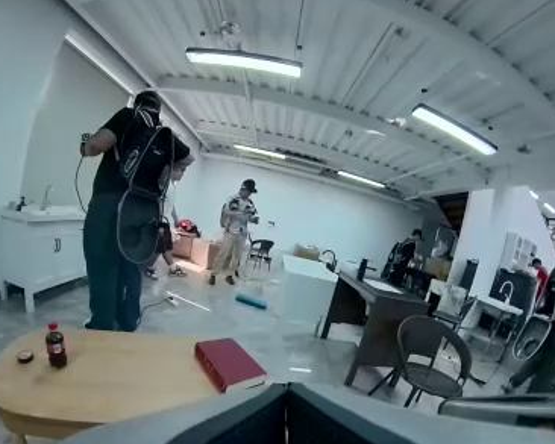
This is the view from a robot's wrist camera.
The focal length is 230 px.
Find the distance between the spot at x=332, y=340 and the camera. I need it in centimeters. 217.2 cm
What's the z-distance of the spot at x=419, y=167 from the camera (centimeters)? 430.4 cm
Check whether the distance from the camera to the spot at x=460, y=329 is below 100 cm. no
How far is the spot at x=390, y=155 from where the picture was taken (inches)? 173.1 in
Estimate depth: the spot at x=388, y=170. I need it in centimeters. 503.6 cm
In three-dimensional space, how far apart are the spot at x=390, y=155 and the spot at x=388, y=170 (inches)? 28.3 in
